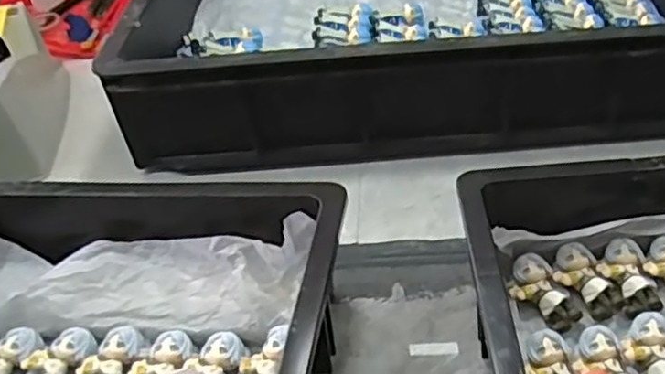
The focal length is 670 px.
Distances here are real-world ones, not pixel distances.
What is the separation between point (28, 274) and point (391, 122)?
0.319m

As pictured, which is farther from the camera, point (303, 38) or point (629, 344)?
point (303, 38)

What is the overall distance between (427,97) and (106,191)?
0.280 m

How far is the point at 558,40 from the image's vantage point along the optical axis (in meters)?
0.556

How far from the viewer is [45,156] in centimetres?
69.0

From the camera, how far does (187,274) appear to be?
19.62 inches

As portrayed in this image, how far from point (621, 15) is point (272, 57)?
392mm

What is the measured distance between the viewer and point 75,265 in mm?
507

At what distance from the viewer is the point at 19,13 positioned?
767 millimetres

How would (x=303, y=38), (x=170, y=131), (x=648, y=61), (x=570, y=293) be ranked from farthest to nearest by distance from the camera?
(x=303, y=38), (x=170, y=131), (x=648, y=61), (x=570, y=293)

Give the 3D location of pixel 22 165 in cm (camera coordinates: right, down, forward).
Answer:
(-28.9, -2.1, 67.5)

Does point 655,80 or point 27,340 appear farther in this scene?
point 655,80

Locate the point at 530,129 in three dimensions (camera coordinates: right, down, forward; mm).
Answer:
(189, -55, 618)

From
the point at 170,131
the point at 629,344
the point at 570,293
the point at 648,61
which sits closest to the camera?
the point at 629,344

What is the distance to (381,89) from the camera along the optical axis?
1.979ft

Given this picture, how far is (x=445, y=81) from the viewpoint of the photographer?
1.939 feet

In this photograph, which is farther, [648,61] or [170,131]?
[170,131]

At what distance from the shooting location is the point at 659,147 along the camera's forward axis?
62.4 centimetres

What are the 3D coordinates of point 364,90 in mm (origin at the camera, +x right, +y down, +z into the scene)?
(30, -88, 606)

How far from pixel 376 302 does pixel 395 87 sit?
0.200 meters

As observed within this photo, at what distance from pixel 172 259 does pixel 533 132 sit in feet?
1.131

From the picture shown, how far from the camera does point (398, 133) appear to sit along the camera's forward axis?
2.077 ft

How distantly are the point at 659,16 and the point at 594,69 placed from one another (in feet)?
0.623
